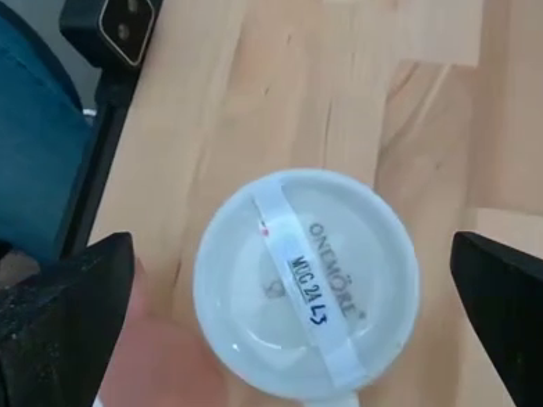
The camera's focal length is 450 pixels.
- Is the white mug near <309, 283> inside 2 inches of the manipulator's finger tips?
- yes
